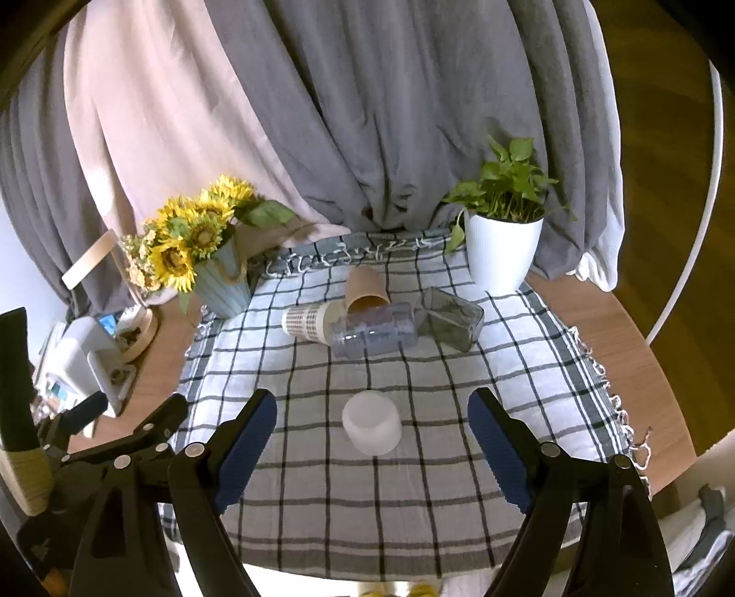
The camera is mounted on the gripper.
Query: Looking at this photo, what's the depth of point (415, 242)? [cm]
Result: Point (415, 242) sits about 60.5 cm away.
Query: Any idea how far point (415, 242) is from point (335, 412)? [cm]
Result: I'd say 40.4 cm.
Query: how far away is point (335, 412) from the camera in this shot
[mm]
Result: Roughly 369 mm from the viewpoint.
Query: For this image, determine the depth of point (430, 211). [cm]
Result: 54.2 cm.
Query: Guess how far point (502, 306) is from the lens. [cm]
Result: It's about 45.6 cm away.
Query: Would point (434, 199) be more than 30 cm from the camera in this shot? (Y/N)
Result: Y
